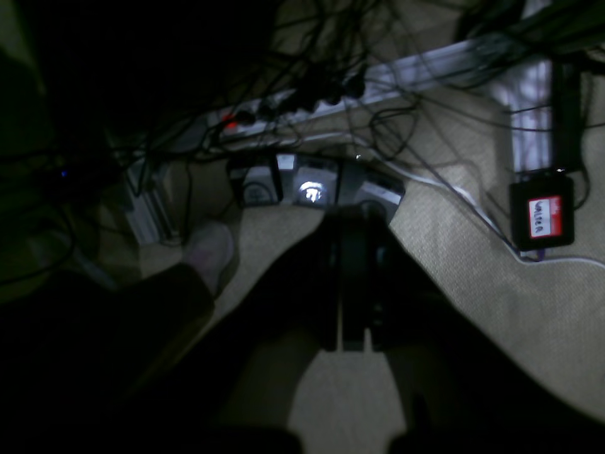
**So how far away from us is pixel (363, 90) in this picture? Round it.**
56 centimetres.

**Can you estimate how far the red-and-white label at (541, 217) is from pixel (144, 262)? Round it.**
87 centimetres.

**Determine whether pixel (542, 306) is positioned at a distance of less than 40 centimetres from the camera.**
No.

